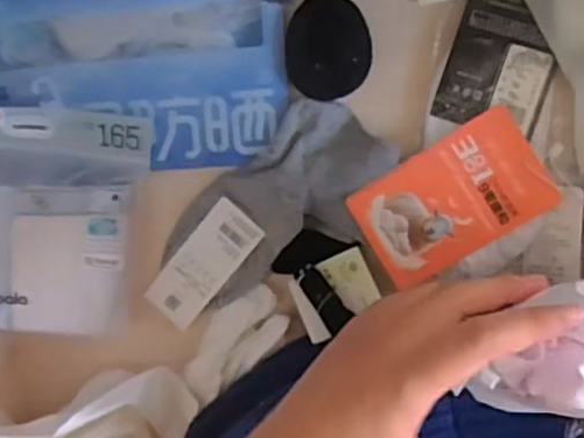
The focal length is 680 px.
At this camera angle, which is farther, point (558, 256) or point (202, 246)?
point (202, 246)

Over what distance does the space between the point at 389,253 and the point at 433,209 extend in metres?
0.044

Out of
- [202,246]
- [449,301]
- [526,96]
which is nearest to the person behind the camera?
[449,301]

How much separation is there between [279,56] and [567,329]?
0.973 ft

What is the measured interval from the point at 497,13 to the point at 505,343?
0.890 ft

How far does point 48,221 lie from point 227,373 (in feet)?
0.559

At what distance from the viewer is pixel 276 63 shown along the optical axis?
0.496 meters

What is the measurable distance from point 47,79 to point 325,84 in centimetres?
19.9

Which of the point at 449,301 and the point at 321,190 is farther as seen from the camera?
the point at 321,190

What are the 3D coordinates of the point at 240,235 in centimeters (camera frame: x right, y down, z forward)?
(-3.8, 1.3, 50.9)

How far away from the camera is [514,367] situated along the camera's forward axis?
0.312 metres

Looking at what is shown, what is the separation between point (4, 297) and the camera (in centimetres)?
50.4

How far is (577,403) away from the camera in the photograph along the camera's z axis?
0.285 meters

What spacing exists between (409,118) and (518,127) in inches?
2.95

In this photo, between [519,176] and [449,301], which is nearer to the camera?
[449,301]

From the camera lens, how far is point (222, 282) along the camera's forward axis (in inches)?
20.41

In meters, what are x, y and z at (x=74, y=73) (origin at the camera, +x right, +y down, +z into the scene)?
(-0.159, -0.106, 0.500)

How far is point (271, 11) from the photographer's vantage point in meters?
0.489

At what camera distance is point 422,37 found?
0.482 m

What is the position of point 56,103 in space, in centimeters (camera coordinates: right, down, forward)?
(-17.2, -8.5, 50.2)

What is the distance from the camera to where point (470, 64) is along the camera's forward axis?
0.471 metres

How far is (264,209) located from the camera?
501 millimetres

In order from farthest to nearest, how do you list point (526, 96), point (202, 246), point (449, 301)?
point (202, 246), point (526, 96), point (449, 301)
